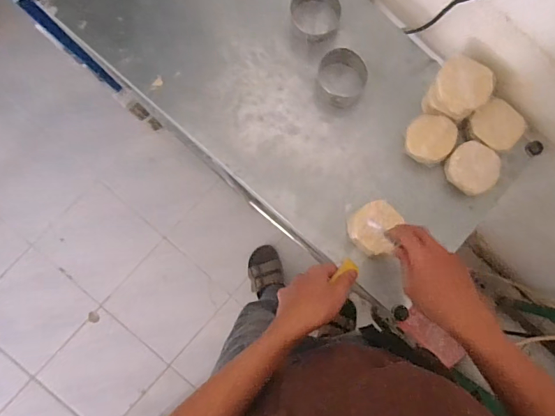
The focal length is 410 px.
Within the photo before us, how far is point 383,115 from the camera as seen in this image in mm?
695

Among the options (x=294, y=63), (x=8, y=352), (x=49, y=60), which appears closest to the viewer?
(x=294, y=63)

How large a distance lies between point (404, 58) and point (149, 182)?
3.354 ft

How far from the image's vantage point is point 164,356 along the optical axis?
1409 mm

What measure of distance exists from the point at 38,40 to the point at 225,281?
3.409 ft

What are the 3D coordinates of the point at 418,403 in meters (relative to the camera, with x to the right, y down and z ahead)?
(0.160, 0.221, 0.447)

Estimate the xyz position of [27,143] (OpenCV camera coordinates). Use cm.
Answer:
(-83.6, -21.7, 153.9)

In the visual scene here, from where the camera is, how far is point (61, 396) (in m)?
1.399

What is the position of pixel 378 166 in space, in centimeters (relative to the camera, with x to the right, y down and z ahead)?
(17.1, -7.0, 68.3)

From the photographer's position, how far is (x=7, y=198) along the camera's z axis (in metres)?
1.464

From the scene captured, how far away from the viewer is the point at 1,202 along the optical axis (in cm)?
145.5

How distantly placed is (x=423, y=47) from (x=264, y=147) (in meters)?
0.328

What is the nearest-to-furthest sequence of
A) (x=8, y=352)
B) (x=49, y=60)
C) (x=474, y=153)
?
1. (x=474, y=153)
2. (x=8, y=352)
3. (x=49, y=60)

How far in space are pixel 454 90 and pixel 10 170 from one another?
4.765 ft

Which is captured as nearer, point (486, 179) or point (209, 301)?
point (486, 179)

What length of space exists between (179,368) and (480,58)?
1.252 m

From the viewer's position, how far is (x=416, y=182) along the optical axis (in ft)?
2.221

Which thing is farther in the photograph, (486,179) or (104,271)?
(104,271)

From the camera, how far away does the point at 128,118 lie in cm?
152.9

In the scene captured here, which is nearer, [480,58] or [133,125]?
[480,58]

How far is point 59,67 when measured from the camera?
1.559 m

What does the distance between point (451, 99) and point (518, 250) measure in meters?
0.727

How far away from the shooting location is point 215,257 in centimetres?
141.8
